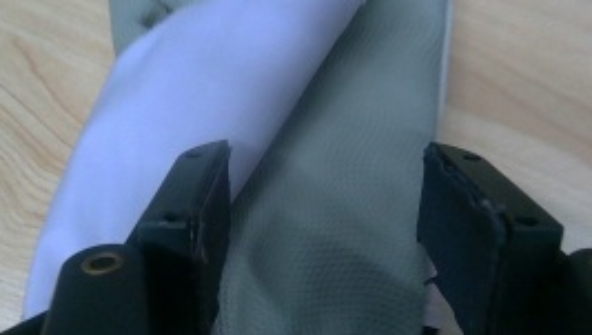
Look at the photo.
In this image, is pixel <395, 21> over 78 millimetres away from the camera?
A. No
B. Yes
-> B.
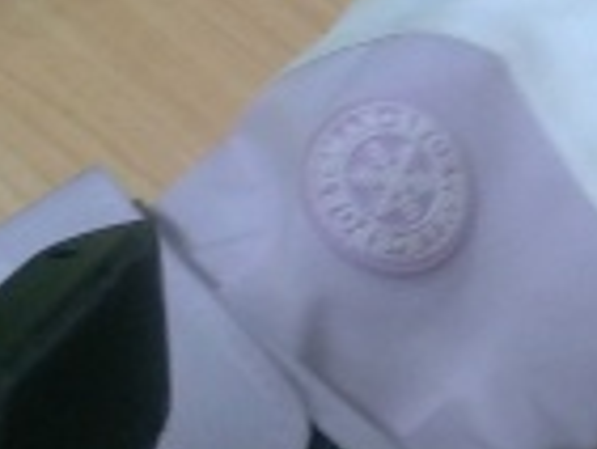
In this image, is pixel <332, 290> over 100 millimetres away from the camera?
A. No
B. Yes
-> B.
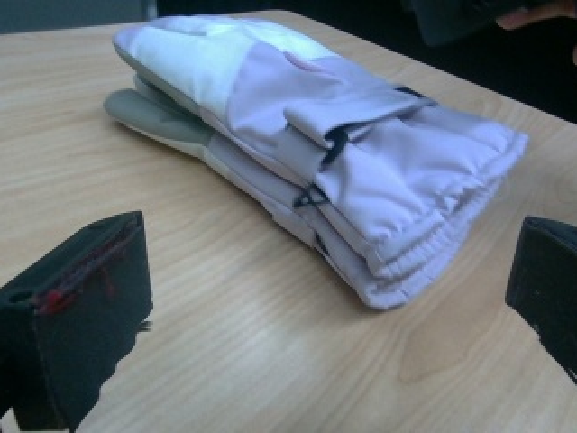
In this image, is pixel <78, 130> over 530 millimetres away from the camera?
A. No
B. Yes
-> A.
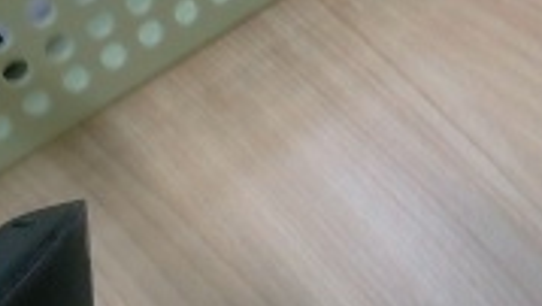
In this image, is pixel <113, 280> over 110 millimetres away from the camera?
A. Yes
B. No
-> A.
